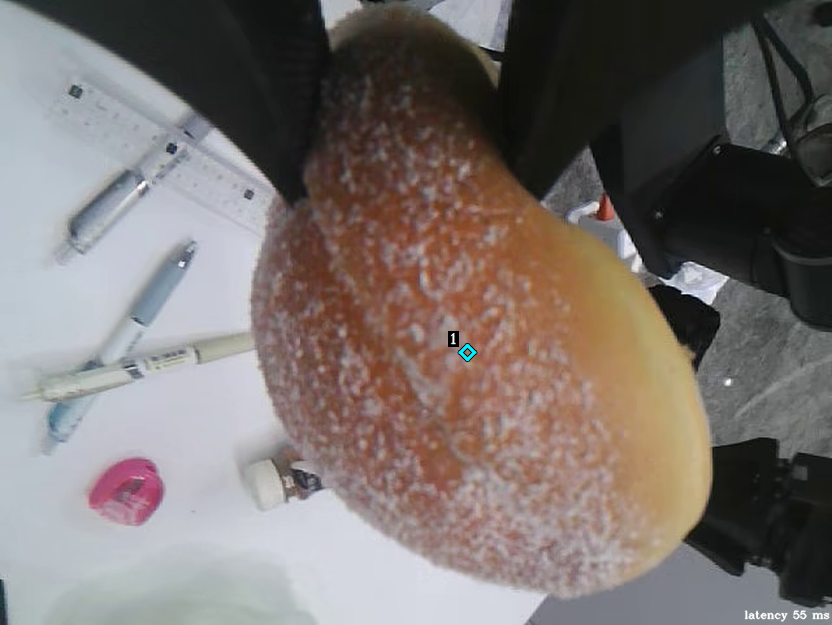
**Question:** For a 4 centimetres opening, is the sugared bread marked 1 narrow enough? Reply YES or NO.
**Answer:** NO

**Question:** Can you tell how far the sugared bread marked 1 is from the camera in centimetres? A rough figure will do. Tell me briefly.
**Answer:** 8 centimetres or so.

